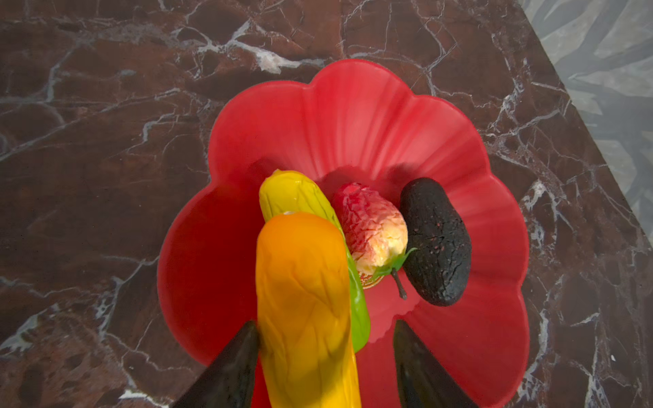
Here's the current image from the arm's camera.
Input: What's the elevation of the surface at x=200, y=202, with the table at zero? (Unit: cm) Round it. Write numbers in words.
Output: Five centimetres.
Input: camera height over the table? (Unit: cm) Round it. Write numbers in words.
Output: Eighteen centimetres.
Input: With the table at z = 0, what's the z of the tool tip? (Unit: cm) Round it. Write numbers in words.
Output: Eight centimetres.
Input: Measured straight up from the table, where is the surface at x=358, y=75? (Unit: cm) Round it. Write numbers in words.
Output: Five centimetres.
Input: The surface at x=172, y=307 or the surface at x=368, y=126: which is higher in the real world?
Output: The surface at x=172, y=307.
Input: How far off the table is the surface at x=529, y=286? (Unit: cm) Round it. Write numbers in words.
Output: Zero centimetres.
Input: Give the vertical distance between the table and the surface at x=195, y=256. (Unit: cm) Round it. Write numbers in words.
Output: Five centimetres.
